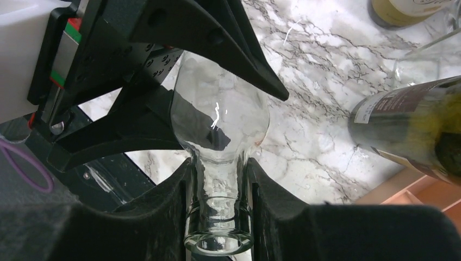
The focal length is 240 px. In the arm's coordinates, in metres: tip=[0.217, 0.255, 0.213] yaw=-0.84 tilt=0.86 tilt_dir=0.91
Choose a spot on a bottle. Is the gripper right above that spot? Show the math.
Bottle: pixel (405, 119)
Where the gripper would land: (256, 141)
Offset right in the picture: about 0.126 m
Offset up in the picture: about 0.027 m
Picture right, in the arm's axes = (cos(yaw), sin(yaw)) = (cos(-0.84), sin(-0.84)) = (0.667, -0.745)
Picture up, in the arm's axes = (-sin(yaw), cos(yaw)) = (0.745, 0.667)
Move = offset right * picture right + offset up * picture up = 0.126 * (0.667, -0.745) + 0.027 * (0.745, 0.667) = (0.104, -0.076) m
Target = tip + move = (0.217, 0.255) + (0.104, -0.076) = (0.321, 0.179) m
Distance to move = sqrt(0.104^2 + (-0.076)^2) = 0.129 m
Lined up (within 0.02 m)? 0.129 >= 0.02, so no
